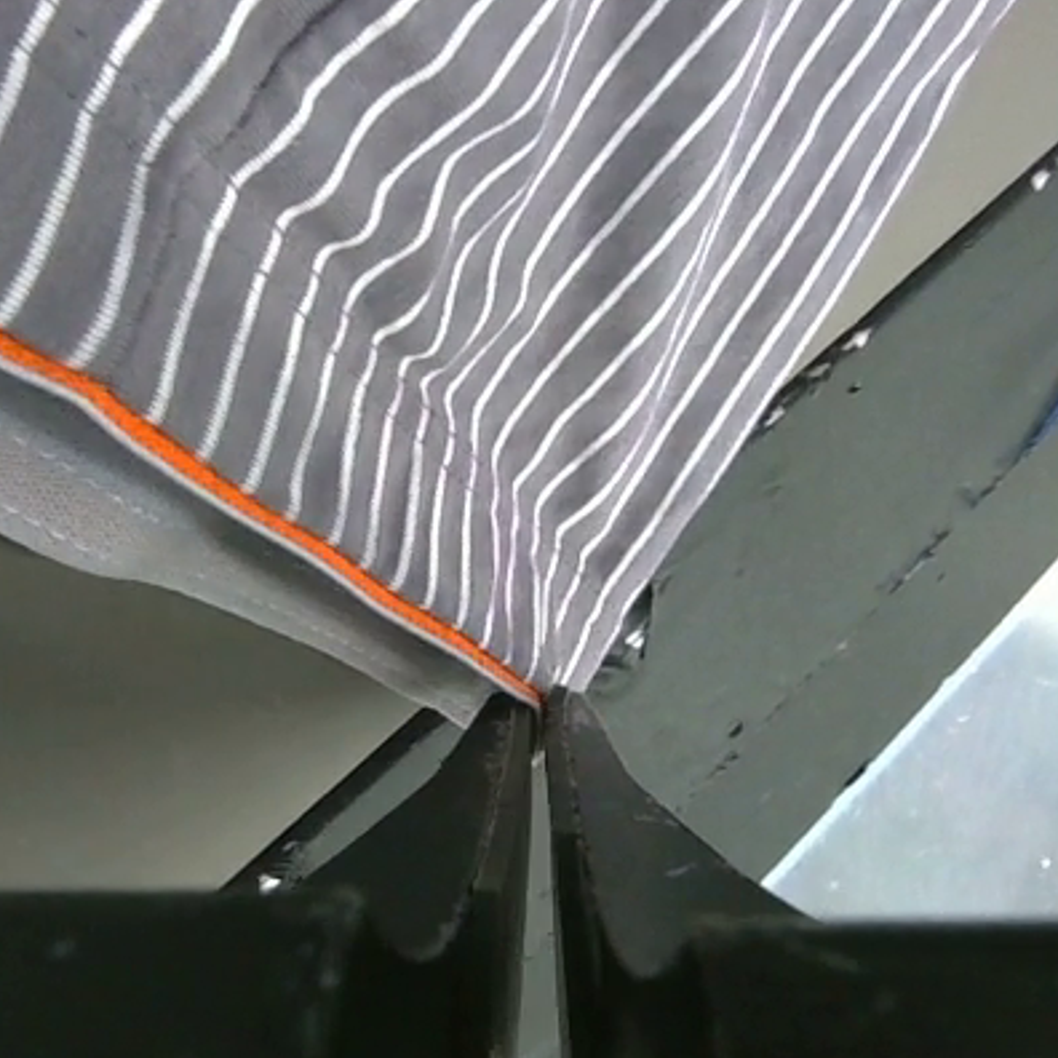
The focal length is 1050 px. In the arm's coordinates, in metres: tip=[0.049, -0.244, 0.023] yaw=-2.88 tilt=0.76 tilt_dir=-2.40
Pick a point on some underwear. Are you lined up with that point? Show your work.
Underwear: at (463, 260)
Spot straight below the gripper: (503, 691)
Offset right in the image: about -0.005 m
Offset up in the image: about 0.063 m
Image right, in the arm's axes = (cos(yaw), sin(yaw)) = (cos(-2.88), sin(-2.88)) = (-0.966, -0.259)
Image up, in the arm's axes = (-sin(yaw), cos(yaw)) = (0.259, -0.966)
Move = offset right * image right + offset up * image up = -0.005 * (-0.966, -0.259) + 0.063 * (0.259, -0.966) = (0.021, -0.060) m
New position = tip + move = (0.049, -0.244) + (0.021, -0.060) = (0.070, -0.304) m
Distance to move = sqrt(0.021^2 + (-0.060)^2) = 0.064 m
Lined up (within 0.02 m)? 0.064 >= 0.02, so no
